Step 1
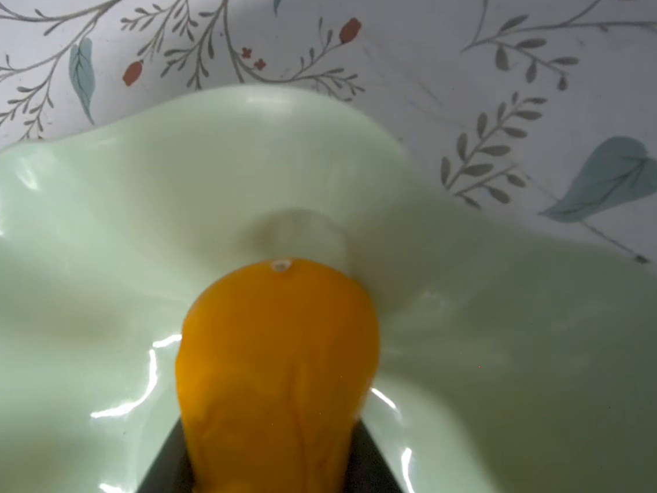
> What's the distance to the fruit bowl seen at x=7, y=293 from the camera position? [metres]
0.10
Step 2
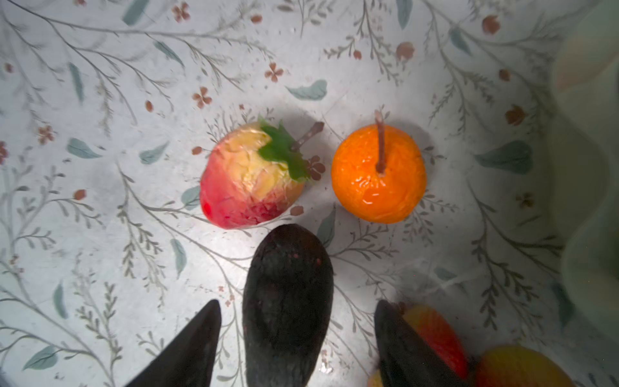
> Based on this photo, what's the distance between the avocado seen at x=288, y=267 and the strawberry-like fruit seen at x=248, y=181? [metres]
0.04
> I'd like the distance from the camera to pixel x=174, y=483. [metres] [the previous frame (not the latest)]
0.07
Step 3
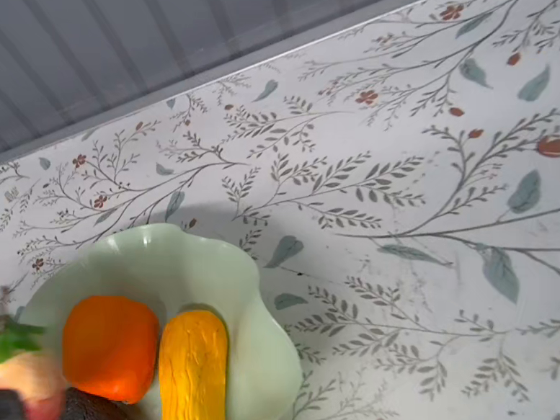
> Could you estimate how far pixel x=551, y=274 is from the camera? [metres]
0.34
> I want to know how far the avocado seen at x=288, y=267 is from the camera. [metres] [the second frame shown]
0.10
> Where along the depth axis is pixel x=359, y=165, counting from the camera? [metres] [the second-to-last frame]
0.11
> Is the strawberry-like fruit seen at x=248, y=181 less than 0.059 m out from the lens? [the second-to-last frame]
No.
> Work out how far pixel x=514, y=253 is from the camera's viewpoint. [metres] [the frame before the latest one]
0.13
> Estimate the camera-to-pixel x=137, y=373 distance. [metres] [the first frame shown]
0.13
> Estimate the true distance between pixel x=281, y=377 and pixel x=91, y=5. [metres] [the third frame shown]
0.40
